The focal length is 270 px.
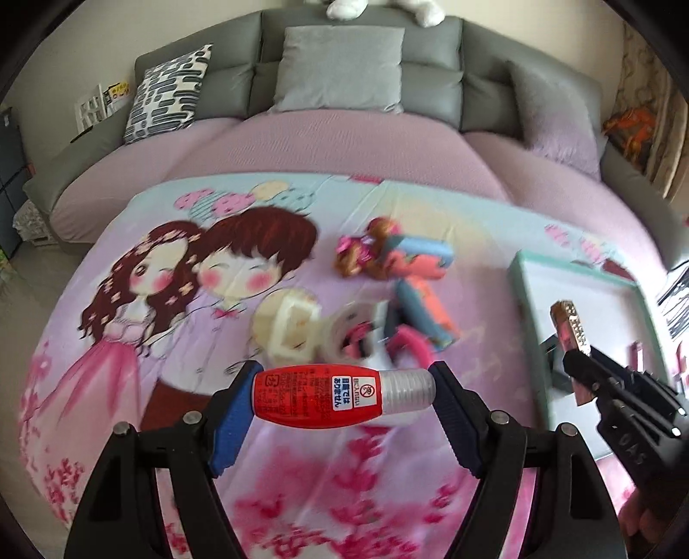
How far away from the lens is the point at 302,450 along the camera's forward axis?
6.52 inches

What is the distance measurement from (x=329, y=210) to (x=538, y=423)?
0.328m

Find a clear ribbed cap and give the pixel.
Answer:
(408,391)

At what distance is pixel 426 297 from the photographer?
22.1 cm

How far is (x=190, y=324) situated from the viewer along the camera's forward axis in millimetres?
224

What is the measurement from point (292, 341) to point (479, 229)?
0.276 metres

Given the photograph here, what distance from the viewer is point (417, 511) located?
135 millimetres

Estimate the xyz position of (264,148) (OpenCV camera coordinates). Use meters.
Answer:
(-0.167, -0.314, 0.479)

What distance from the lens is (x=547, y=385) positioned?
0.527ft

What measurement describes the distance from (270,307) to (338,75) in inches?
29.68

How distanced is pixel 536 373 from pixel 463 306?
100mm

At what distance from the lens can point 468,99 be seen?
0.681 m

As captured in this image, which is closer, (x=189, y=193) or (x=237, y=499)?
(x=237, y=499)

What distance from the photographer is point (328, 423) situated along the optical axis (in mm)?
95

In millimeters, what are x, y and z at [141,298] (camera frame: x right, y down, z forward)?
(-226, 2, 235)

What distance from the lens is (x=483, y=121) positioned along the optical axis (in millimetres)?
699

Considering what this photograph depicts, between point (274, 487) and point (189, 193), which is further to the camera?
point (189, 193)

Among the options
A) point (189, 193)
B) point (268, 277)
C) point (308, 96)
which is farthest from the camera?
point (308, 96)
